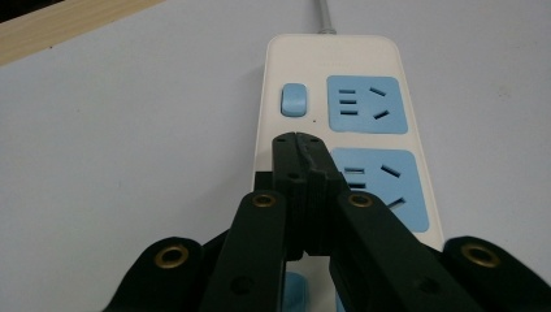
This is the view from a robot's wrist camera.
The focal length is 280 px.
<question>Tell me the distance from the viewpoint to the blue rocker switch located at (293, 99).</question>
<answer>130mm.</answer>
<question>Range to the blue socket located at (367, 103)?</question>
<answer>130mm.</answer>
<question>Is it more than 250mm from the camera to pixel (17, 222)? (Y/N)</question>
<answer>N.</answer>
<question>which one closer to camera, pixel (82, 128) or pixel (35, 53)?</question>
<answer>Pixel (82, 128).</answer>
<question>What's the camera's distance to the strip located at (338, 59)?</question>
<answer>146mm.</answer>
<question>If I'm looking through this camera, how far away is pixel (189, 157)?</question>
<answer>153mm.</answer>
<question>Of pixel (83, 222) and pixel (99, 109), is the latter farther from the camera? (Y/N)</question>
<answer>Y.</answer>
